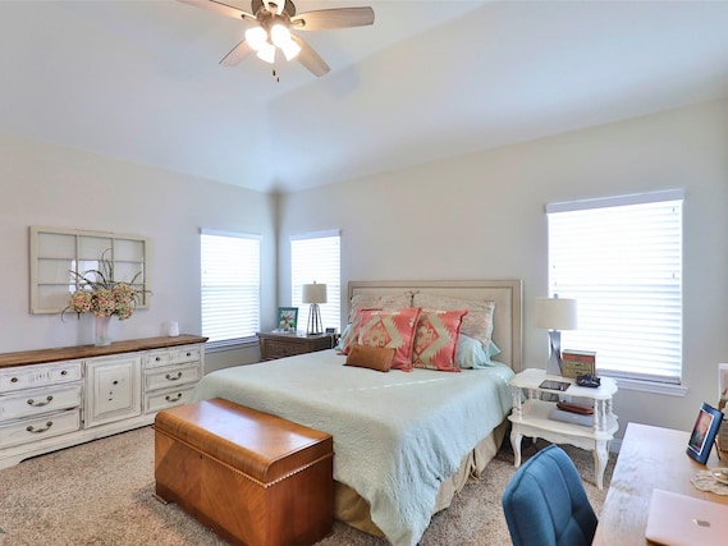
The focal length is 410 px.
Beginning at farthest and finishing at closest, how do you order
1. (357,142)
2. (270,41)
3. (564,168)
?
(357,142), (564,168), (270,41)

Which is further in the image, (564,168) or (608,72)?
(564,168)

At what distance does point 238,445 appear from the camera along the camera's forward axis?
2141 mm

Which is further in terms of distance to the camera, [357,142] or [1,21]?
[357,142]

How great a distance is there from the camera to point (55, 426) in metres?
3.27

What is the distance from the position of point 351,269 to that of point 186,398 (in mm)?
2279

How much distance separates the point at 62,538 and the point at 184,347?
6.79 ft

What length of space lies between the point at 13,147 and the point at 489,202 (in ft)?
13.8

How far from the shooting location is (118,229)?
406 centimetres

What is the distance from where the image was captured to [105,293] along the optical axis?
3.67 m

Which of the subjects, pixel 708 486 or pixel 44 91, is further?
pixel 44 91

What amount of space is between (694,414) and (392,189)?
3226 mm

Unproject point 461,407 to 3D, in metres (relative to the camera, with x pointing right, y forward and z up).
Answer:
(0.61, 2.59, -0.84)

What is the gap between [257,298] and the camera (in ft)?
17.9

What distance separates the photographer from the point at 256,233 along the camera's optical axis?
5.41 m

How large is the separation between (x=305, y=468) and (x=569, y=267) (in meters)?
2.68

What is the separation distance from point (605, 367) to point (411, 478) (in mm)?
2158

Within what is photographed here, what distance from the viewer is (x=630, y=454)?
162cm

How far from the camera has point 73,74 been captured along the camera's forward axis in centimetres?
320

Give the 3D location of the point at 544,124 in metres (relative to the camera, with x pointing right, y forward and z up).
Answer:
(1.52, 3.52, 1.26)

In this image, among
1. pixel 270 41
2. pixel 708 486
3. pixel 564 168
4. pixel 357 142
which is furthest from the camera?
pixel 357 142

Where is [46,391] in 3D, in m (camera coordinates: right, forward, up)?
(-2.53, 3.20, -0.95)

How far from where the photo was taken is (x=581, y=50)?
9.43ft
